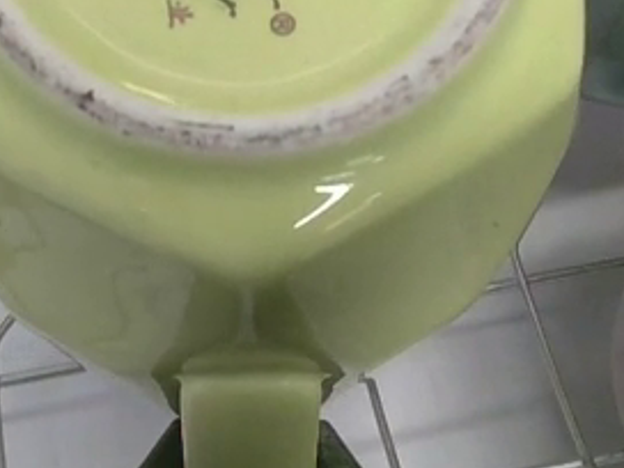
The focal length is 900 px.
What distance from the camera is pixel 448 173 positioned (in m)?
0.09

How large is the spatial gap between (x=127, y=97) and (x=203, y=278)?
0.71 inches

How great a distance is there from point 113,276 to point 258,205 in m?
0.02

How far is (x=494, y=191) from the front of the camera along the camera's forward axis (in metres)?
0.10

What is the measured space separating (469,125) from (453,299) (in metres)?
0.03

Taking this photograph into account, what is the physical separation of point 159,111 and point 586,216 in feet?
0.64

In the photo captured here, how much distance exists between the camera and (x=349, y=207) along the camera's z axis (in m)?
0.09

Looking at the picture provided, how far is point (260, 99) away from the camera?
0.281 feet

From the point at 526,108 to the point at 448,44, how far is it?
0.038 ft

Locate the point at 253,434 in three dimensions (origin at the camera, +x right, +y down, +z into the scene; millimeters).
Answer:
(-7, 23, 103)

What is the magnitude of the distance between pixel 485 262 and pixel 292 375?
0.086ft

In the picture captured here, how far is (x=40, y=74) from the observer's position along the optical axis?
0.270ft

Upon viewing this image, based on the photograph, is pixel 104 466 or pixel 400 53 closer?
pixel 400 53

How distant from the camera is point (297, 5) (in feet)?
0.29

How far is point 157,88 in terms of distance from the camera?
0.08 meters

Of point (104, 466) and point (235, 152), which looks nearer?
point (235, 152)

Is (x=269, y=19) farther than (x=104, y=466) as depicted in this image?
No

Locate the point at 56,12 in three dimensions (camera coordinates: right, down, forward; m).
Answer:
(-0.024, -0.020, 0.085)

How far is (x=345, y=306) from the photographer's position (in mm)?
95

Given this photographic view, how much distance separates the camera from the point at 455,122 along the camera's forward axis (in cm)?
9.0

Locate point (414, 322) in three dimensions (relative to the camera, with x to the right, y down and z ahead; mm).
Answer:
(12, 11, 106)
